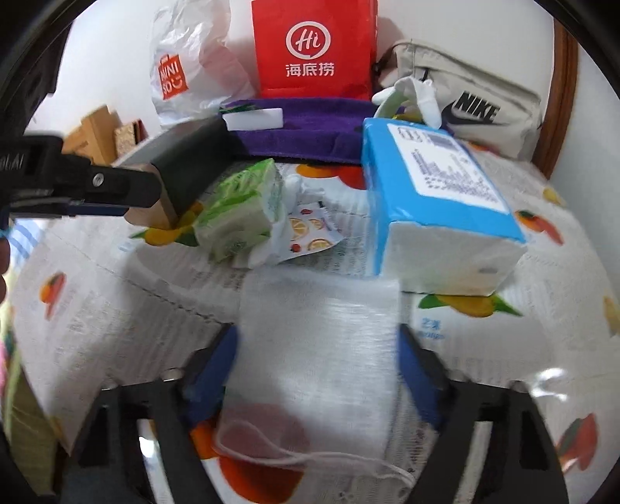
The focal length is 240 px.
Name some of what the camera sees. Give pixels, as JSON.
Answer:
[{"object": "white mesh pouch", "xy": [318, 349]}]

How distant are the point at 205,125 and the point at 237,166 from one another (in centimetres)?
6.6

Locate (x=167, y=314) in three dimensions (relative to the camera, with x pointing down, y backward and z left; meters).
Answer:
(0.032, -0.128, 0.093)

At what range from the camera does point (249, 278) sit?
14.5 centimetres

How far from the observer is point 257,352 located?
0.376ft

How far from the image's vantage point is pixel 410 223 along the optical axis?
0.321 ft

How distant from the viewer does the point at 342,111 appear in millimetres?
357

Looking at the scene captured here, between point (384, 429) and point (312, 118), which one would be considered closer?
point (384, 429)

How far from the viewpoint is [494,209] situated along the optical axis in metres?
0.103

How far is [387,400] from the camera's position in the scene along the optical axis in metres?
0.098

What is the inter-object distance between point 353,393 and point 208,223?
131 mm

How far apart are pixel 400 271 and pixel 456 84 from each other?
41.0 centimetres

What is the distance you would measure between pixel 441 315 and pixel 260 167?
0.528 feet

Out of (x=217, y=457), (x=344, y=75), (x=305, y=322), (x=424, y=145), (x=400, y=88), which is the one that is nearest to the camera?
(x=217, y=457)

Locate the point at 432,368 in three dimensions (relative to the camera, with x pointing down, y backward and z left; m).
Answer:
(0.038, -0.074, -0.043)

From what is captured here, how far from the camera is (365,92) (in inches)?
14.03

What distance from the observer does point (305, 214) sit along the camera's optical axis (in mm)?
186

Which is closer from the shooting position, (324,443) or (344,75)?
(324,443)
